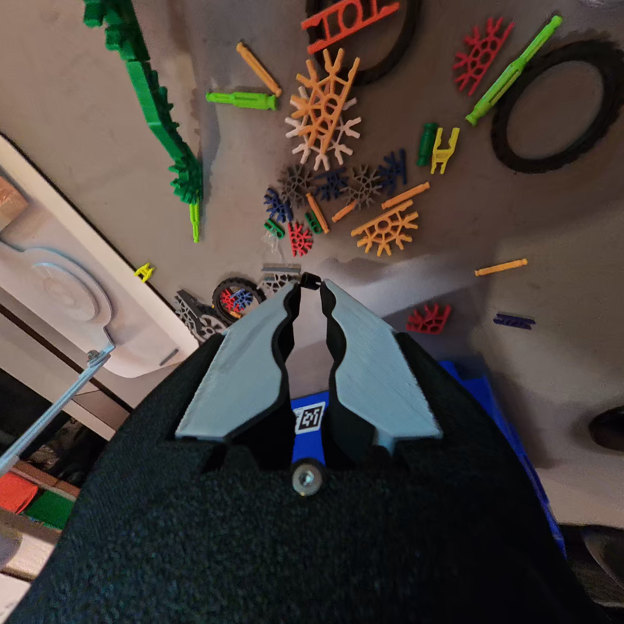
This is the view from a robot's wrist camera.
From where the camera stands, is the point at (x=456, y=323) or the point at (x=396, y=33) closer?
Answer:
the point at (x=396, y=33)
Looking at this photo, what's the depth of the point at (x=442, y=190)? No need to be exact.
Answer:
approximately 14 cm
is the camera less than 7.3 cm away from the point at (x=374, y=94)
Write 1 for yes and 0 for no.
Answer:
0
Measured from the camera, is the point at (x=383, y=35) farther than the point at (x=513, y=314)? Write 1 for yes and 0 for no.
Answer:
0
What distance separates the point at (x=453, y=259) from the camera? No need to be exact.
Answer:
approximately 16 cm
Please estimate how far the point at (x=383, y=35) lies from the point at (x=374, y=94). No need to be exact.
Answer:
approximately 2 cm
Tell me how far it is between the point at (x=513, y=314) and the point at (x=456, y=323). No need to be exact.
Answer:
approximately 3 cm
